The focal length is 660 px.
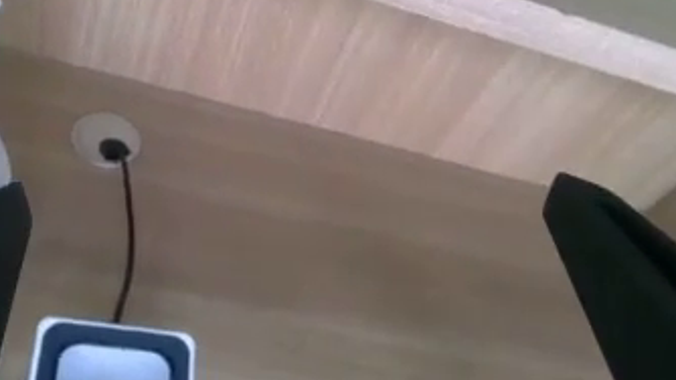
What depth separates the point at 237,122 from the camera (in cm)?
60.3

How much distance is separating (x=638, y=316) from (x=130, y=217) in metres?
0.437

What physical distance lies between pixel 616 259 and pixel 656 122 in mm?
601

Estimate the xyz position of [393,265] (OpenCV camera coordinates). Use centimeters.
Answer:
(4.6, 6.5, 58.0)

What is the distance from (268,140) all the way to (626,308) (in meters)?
0.515

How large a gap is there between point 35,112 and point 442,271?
14.56 inches

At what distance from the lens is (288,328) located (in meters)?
0.498

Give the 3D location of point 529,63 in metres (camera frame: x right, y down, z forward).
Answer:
(0.155, -0.103, 0.592)

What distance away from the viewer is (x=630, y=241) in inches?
4.28

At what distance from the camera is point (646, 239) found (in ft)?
0.354

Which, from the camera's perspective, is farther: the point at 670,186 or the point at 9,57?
the point at 670,186

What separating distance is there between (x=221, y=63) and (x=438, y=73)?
18.4 centimetres

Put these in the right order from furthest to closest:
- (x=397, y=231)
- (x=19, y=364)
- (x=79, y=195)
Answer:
(x=397, y=231) → (x=79, y=195) → (x=19, y=364)

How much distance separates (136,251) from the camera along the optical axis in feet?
1.579

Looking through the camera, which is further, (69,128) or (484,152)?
(484,152)

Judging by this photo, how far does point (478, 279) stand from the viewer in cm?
61.2

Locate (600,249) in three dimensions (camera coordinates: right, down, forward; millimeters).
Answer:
(40, 10, 112)

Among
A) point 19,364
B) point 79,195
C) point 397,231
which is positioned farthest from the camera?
point 397,231

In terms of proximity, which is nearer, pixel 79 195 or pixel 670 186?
pixel 79 195

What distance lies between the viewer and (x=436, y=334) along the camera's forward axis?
55.5 cm

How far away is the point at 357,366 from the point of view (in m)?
0.504

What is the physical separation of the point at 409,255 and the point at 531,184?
0.188 meters

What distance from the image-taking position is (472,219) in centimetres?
65.6
